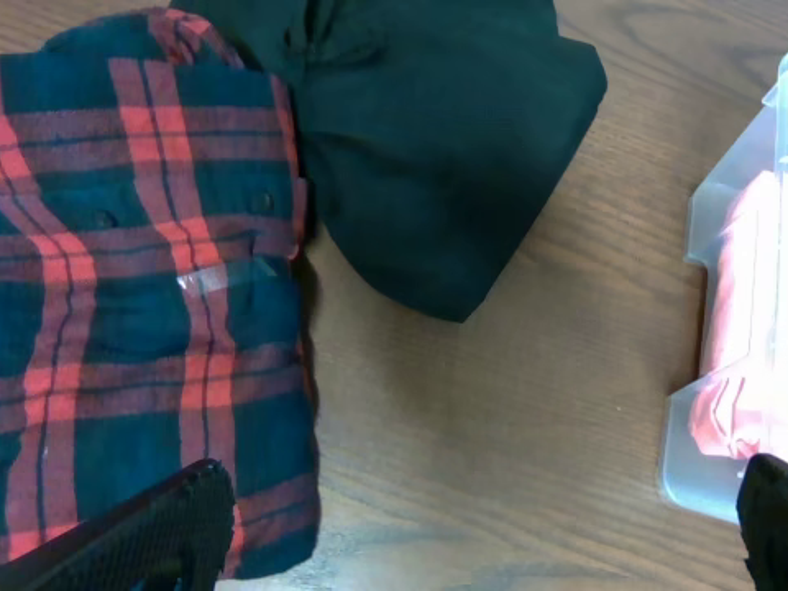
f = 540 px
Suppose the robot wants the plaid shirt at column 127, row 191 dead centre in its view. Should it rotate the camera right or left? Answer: Left.
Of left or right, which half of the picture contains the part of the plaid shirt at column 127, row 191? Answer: Left.
